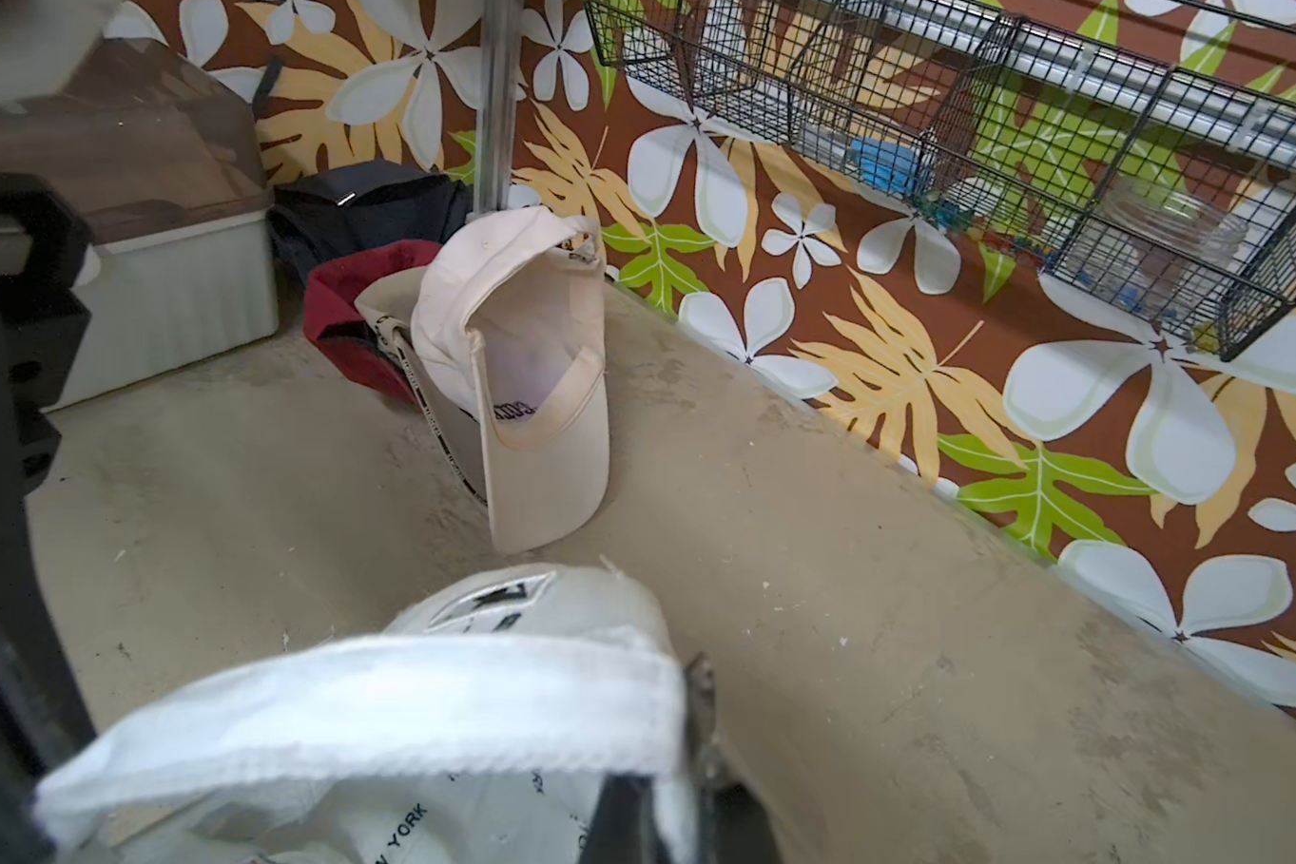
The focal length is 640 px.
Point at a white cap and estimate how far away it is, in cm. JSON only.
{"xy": [553, 434], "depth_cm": 53.1}
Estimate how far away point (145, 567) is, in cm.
43.2
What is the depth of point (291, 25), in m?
0.68
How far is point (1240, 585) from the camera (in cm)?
56.9
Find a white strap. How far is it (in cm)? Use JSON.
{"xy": [382, 704], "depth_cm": 7.6}
